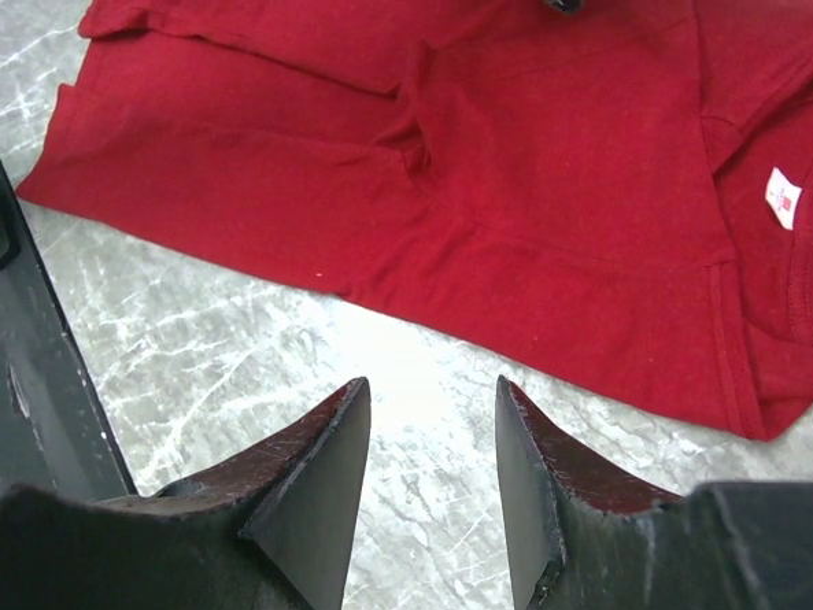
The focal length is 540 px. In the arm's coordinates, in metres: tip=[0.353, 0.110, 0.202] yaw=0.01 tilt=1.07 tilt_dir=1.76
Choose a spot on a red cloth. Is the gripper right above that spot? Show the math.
Red cloth: at (523, 178)
Spot straight below the gripper: (542, 406)
Offset right in the image: about -0.007 m
Offset up in the image: about 0.144 m
Image right, in the arm's axes = (cos(yaw), sin(yaw)) = (cos(0.01), sin(0.01)) = (1.000, 0.010)
Image up, in the arm's axes = (-sin(yaw), cos(yaw)) = (-0.010, 1.000)
Move = offset right * image right + offset up * image up = -0.007 * (1.000, 0.010) + 0.144 * (-0.010, 1.000) = (-0.008, 0.144) m
New position = tip + move = (0.353, 0.110) + (-0.008, 0.144) = (0.345, 0.254) m
Distance to move = sqrt((-0.008)^2 + 0.144^2) = 0.144 m
Lined up (within 0.02 m)? 0.144 >= 0.02, so no
